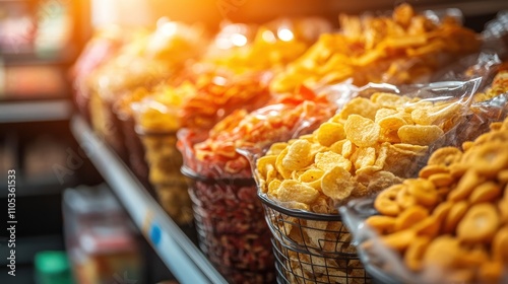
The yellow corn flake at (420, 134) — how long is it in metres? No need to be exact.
0.04

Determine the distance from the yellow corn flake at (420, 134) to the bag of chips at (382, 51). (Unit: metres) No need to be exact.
0.47

